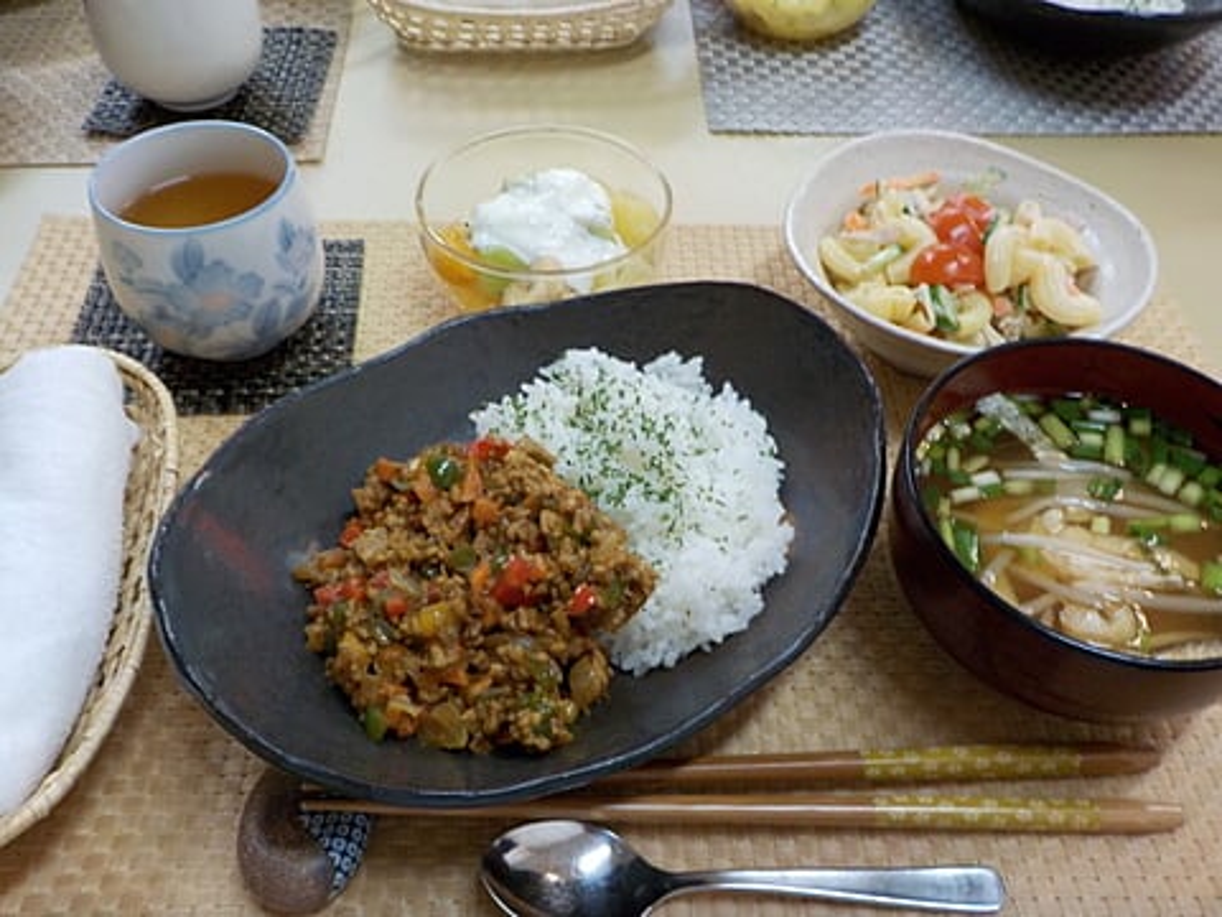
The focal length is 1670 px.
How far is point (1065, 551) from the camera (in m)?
0.52
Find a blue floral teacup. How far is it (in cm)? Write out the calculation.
Position in the image: (207, 238)
Endpoints: (136, 136), (278, 342)
Apparent size = √((278 - 136)² + (342 - 136)²) = 250 px
Actual size ≈ 8.7 cm
Distance = focal length · actual size / apparent size = 1670 · 8.7 / 250 = 58.1 cm
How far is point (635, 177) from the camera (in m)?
0.67
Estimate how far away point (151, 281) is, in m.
0.56
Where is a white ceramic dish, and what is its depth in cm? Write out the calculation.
Position in the image: (958, 169)
Endpoints: (787, 207), (1157, 253)
Apparent size = √((1157 - 787)² + (253 - 207)²) = 373 px
Actual size ≈ 14.1 cm
Distance = focal length · actual size / apparent size = 1670 · 14.1 / 373 = 63.1 cm
